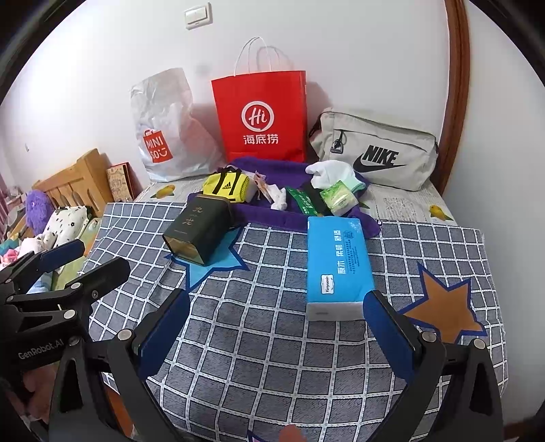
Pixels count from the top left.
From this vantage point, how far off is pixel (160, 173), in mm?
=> Looks like 554 mm.
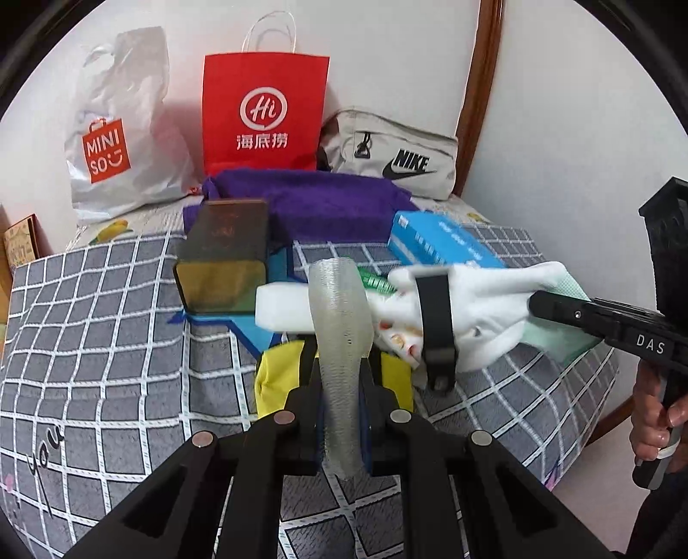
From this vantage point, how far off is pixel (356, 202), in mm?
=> Looks like 448 mm.
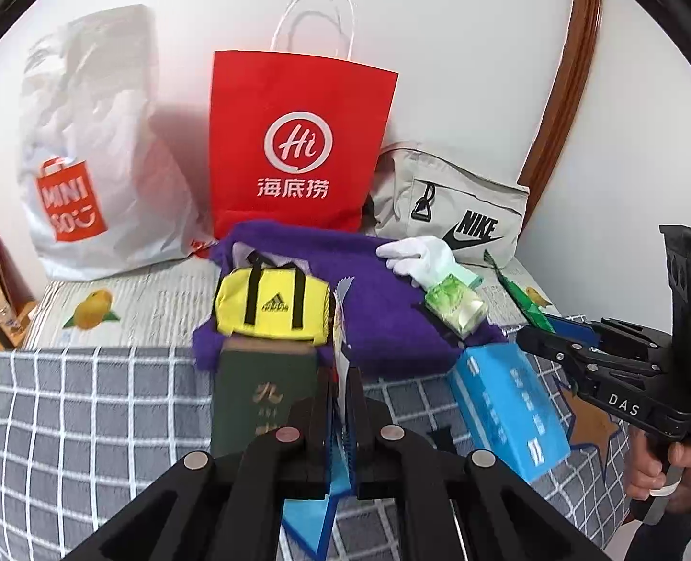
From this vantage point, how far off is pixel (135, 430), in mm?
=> Looks like 184 mm.
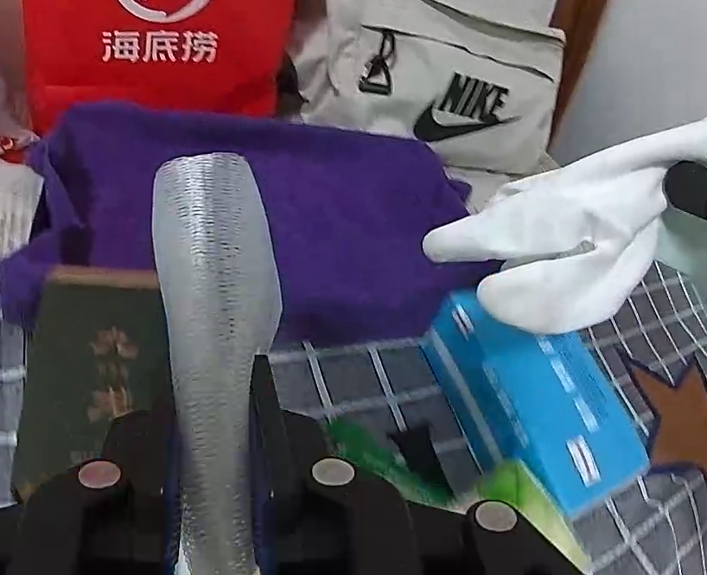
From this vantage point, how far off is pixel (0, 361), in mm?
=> Looks like 242 mm.
